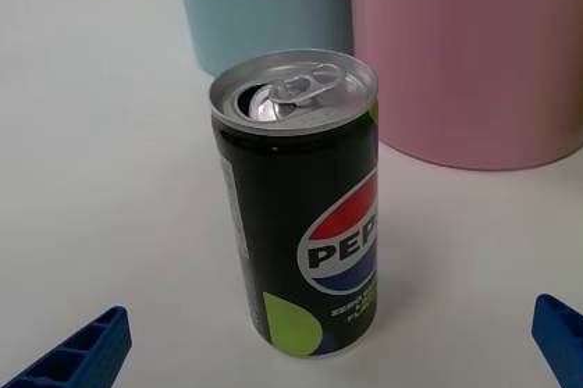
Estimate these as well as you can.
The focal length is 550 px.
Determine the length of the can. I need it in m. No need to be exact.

0.11 m

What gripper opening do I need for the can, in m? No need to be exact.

0.05 m

